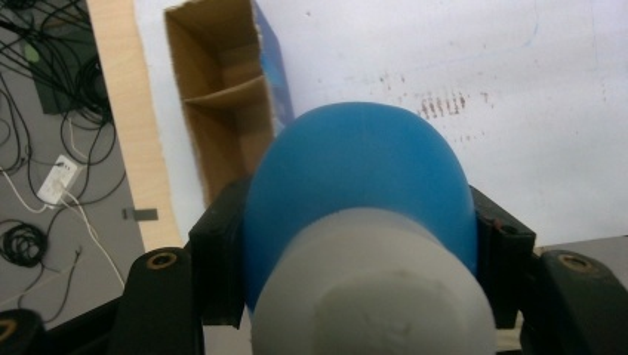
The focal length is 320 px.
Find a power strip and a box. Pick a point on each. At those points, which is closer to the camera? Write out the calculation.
Power strip: at (59, 181), depth ≈ 131.7 cm
Box: at (234, 92), depth ≈ 36.2 cm
Compare the depths: 36.2 < 131.7
Closer to the camera: box
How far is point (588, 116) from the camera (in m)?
0.458
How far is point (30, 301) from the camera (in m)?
1.397
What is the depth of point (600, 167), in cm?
46.0
